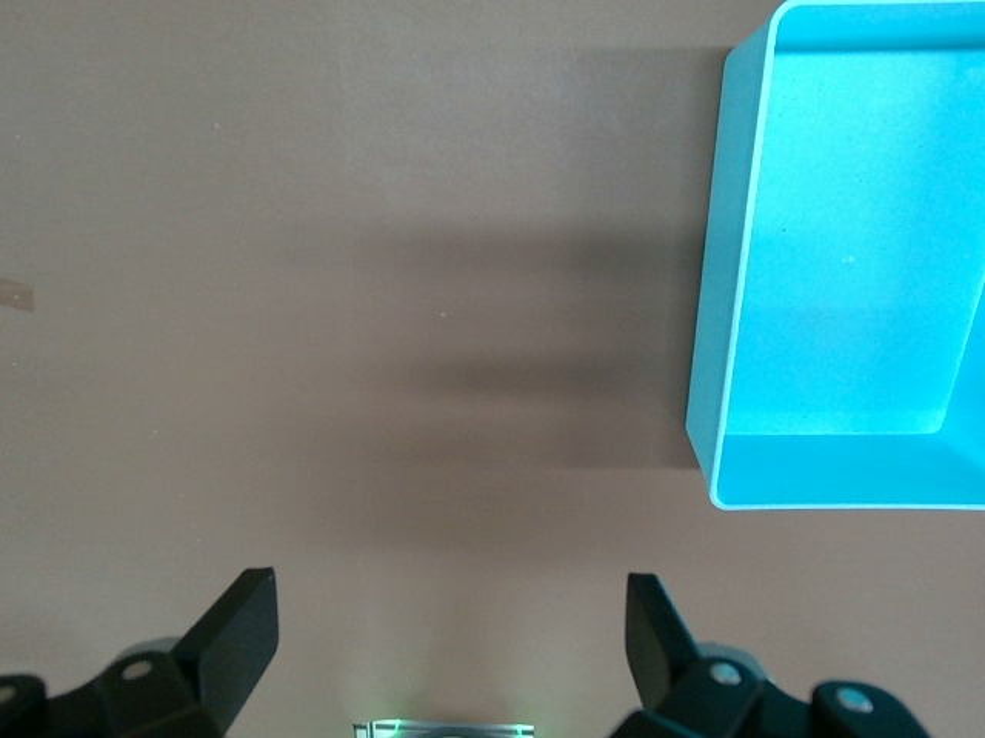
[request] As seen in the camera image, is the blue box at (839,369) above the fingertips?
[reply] yes
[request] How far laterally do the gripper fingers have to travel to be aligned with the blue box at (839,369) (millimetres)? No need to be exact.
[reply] right: 300 mm
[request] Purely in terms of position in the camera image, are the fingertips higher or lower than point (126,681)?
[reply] higher
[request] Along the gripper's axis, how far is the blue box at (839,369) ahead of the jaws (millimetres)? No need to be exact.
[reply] 331 mm
